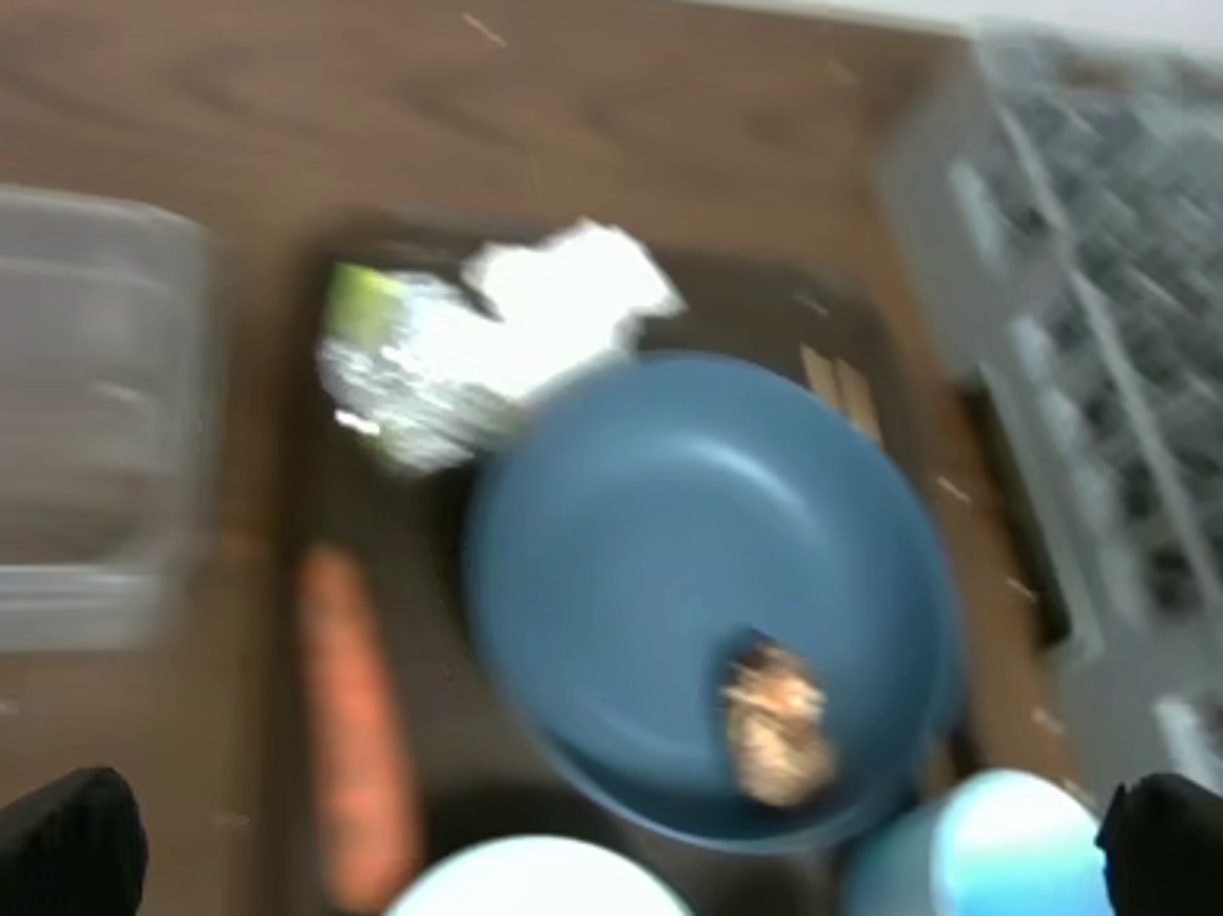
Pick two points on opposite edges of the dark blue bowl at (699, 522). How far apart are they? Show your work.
Physical span ≈ 20.3 cm
Edge pixels: (525, 436), (911, 783)
Span in the image = √((911 − 525)² + (783 − 436)²) = 519 px
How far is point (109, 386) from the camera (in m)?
0.405
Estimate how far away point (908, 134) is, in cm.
58.0
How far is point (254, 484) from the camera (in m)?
0.410
